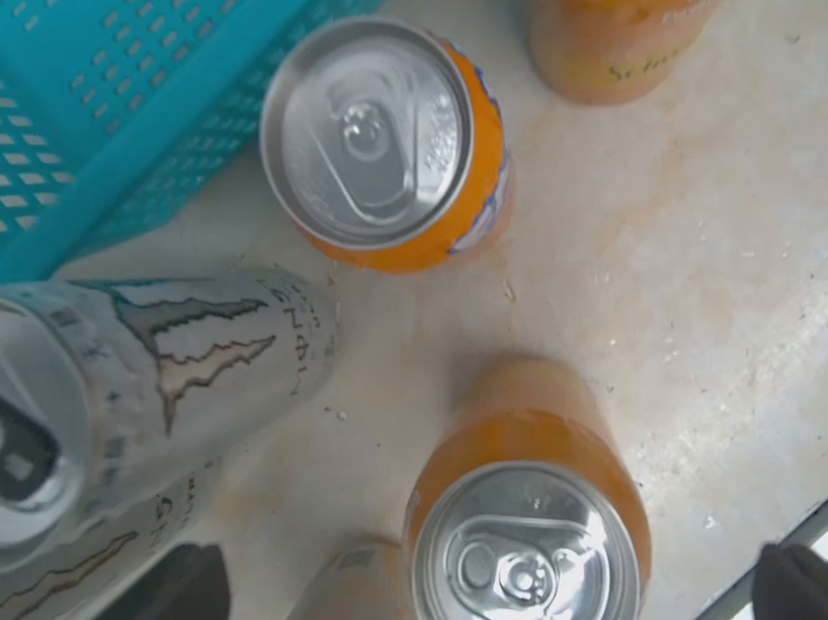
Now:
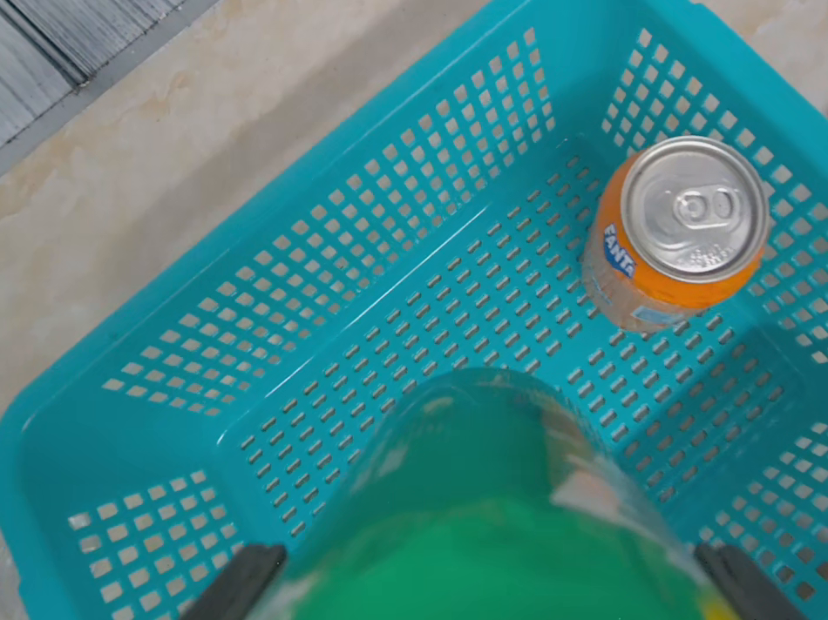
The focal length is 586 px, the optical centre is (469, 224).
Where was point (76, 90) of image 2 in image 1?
out of view
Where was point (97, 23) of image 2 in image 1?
out of view
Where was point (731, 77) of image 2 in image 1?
out of view
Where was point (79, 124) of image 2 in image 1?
out of view
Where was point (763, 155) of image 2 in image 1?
out of view
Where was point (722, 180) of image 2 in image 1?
out of view
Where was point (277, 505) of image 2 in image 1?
out of view
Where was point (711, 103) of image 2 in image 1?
out of view
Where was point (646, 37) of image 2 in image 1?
out of view
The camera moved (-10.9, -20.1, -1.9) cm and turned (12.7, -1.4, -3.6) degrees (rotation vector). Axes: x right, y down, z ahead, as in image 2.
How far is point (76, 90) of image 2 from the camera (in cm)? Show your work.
Match in image 1: out of view, so can't triangulate
Estimated depth ≈ 41.0 cm
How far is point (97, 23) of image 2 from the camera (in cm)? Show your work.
Match in image 1: out of view, so can't triangulate
Estimated depth ≈ 39.1 cm
